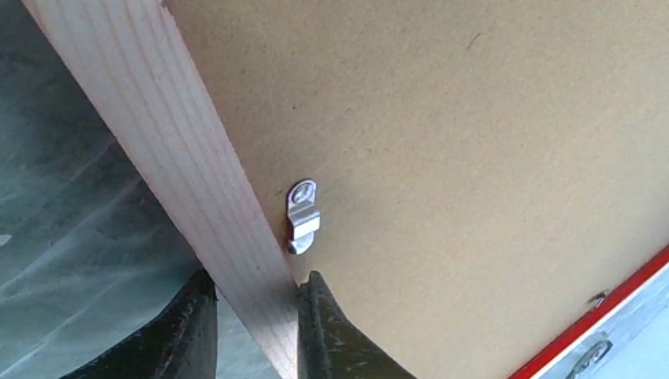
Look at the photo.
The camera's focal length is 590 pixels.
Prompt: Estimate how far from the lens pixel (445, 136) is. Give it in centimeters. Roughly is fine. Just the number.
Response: 16

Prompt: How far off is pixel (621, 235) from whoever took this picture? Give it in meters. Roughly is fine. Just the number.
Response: 0.33

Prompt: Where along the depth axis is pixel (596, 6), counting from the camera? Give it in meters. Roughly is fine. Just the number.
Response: 0.17

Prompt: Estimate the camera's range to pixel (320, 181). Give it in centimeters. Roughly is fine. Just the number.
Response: 14

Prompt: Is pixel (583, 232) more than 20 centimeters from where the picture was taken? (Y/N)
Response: Y

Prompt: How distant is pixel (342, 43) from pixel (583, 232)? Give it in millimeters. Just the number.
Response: 212

